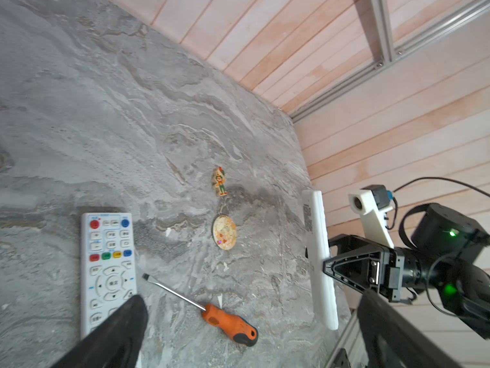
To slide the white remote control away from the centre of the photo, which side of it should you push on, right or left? right
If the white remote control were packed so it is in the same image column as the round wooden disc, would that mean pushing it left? no
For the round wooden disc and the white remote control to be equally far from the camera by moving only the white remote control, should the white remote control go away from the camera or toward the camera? away from the camera
